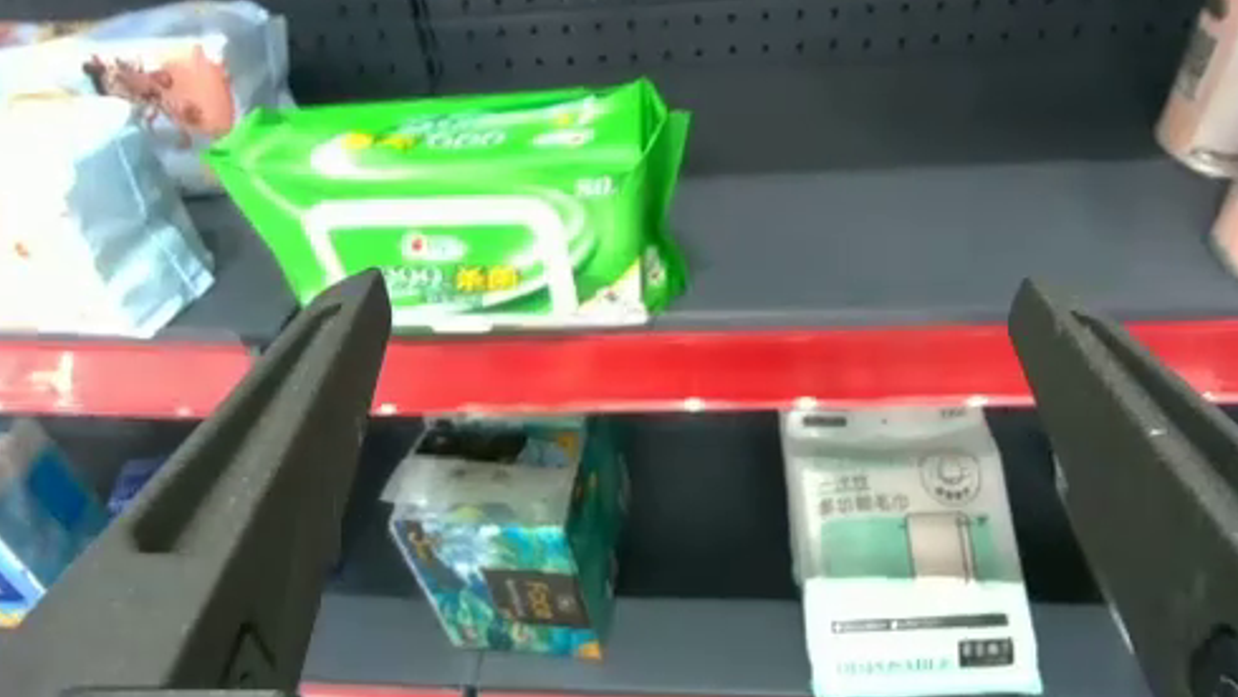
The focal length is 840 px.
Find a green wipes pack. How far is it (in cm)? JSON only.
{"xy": [468, 200], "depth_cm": 34.5}
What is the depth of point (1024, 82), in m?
0.56
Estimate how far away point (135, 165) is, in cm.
40.2
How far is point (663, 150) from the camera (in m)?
0.35
